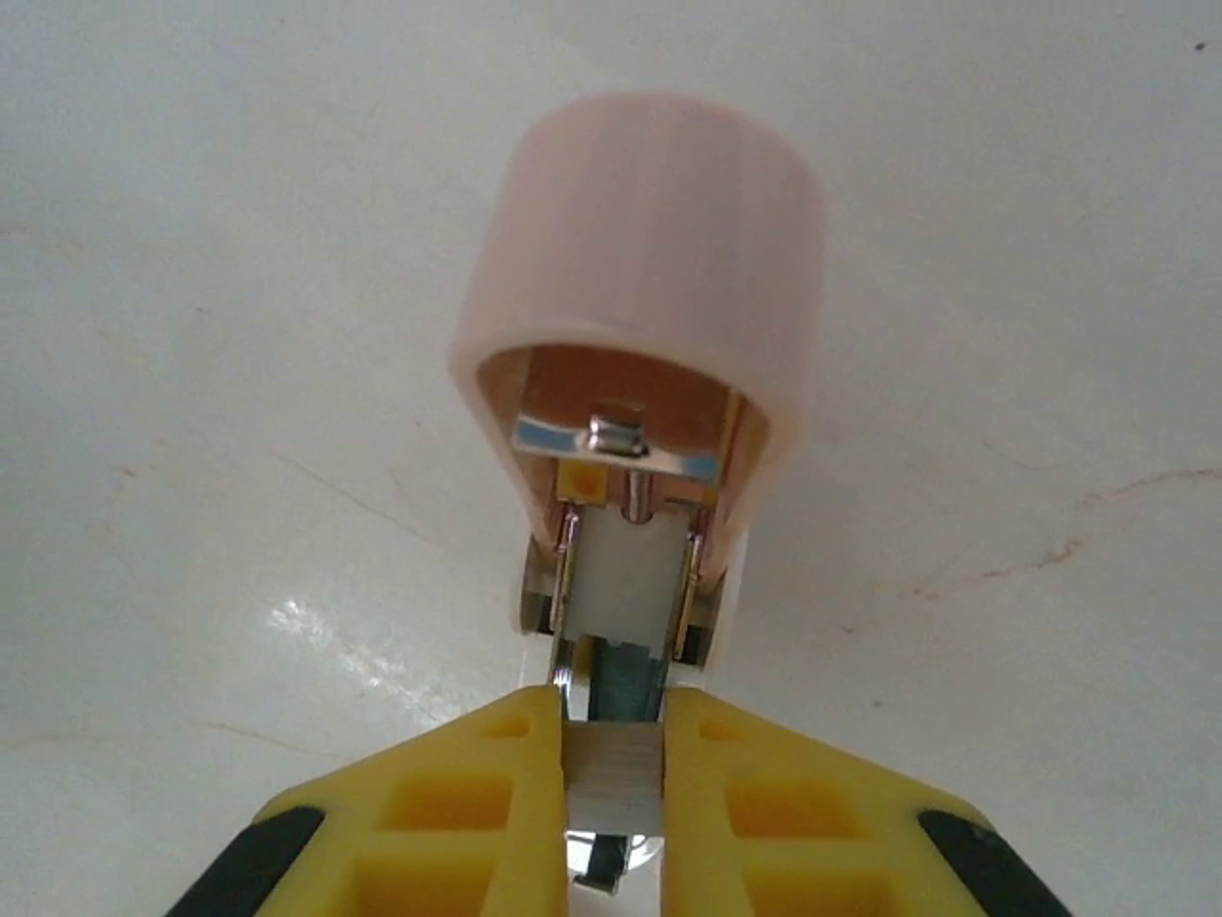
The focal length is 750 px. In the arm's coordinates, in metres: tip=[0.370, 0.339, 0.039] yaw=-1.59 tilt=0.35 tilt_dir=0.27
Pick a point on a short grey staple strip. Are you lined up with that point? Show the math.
Short grey staple strip: pixel (615, 767)
Where the gripper would land: (618, 726)
Error right in the picture ≈ 0.001 m
Error up in the picture ≈ 0.001 m
Picture right, in the arm's axes = (cos(yaw), sin(yaw)) = (cos(-1.59), sin(-1.59)) = (-0.019, -1.000)
Picture up, in the arm's axes = (-sin(yaw), cos(yaw)) = (1.000, -0.019)
Move = error right × picture right + error up × picture up = 0.001 × (-0.019, -1.000) + 0.001 × (1.000, -0.019) = (0.001, -0.001) m
Target = tip + move = (0.370, 0.339) + (0.001, -0.001) = (0.371, 0.338) m
Distance to move = √(0.001² + (-0.001)²) = 0.001 m
Lined up (within 0.02 m)? 0.001 < 0.02, so yes
